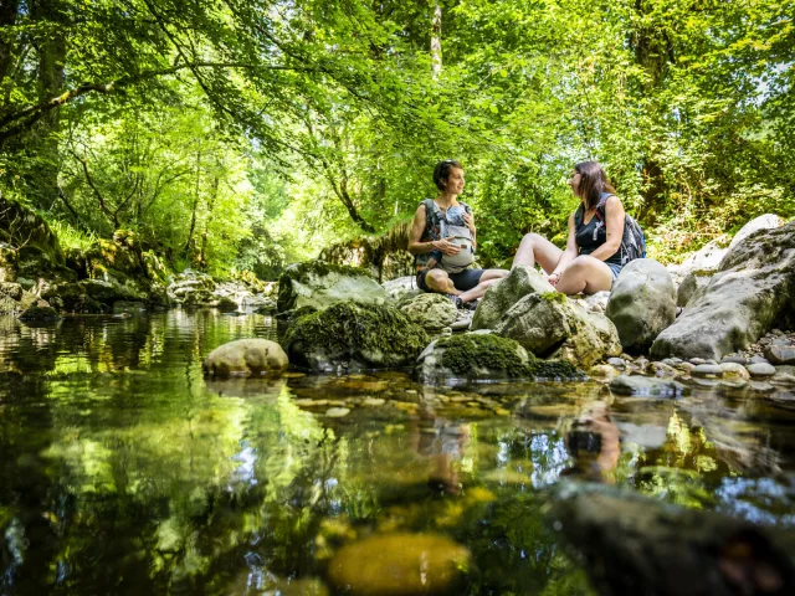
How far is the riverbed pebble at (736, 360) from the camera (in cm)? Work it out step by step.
Edge pixels: (722, 358), (747, 362)
Actual size ≈ 18.5 cm
Apparent size = √((747 - 722)² + (362 - 358)²) = 25 px
Focal length ≈ 450 px
Distance from the camera = focal length × actual size / apparent size = 450 × 18.5 / 25 = 333.0 cm
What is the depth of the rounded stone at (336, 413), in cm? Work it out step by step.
Edge pixels: (325, 412), (349, 412)
Actual size ≈ 12.7 cm
Apparent size = 349 - 325 = 24 px
Distance from the camera = focal length × actual size / apparent size = 450 × 12.7 / 24 = 238.1 cm
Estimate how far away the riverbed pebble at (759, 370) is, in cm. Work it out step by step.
Edge pixels: (747, 370), (775, 368)
Actual size ≈ 18.5 cm
Apparent size = √((775 - 747)² + (370 - 368)²) = 28 px
Distance from the camera = focal length × actual size / apparent size = 450 × 18.5 / 28 = 297.3 cm
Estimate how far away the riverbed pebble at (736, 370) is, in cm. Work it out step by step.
Edge pixels: (721, 371), (749, 373)
Actual size ≈ 18.7 cm
Apparent size = √((749 - 721)² + (373 - 371)²) = 28 px
Distance from the camera = focal length × actual size / apparent size = 450 × 18.7 / 28 = 300.5 cm
